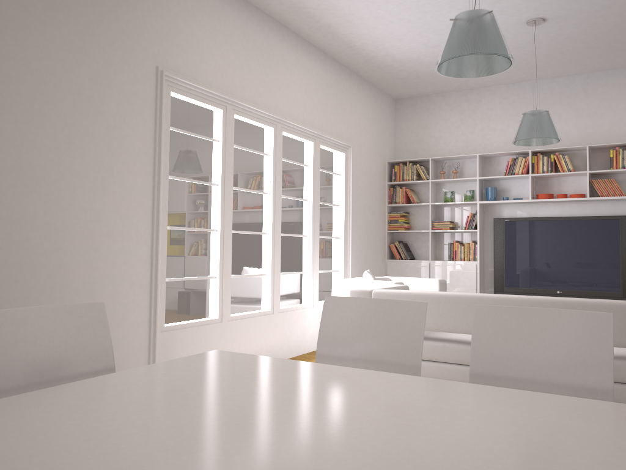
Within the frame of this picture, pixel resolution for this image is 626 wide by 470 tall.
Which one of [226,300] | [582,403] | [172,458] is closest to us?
[172,458]

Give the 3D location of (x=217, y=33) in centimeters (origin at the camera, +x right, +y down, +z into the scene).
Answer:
(-84, -167, 478)

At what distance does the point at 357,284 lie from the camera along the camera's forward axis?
18.1 feet

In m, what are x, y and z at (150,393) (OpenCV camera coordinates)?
(-0.46, 0.48, 1.52)

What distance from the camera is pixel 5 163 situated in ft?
10.3

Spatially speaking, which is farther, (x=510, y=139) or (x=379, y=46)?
(x=510, y=139)

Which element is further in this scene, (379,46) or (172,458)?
(379,46)

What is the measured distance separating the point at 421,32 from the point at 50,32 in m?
3.85

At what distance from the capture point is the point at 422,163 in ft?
26.5

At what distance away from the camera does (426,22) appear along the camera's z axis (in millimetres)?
5612

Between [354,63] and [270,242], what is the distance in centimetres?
277

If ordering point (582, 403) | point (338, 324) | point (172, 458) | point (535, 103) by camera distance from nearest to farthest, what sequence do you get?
point (172, 458)
point (582, 403)
point (338, 324)
point (535, 103)

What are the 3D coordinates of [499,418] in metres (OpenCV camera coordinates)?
(0.46, 0.48, 1.33)

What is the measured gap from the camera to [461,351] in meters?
3.60

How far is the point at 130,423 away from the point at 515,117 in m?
7.32

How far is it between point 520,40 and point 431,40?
0.99 m

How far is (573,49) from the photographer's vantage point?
20.6 ft

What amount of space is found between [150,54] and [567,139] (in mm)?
5538

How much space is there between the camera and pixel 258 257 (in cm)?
534

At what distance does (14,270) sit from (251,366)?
2004mm

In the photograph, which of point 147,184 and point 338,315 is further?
point 147,184

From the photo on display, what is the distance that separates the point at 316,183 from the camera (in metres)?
6.25

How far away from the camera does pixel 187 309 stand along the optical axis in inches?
176
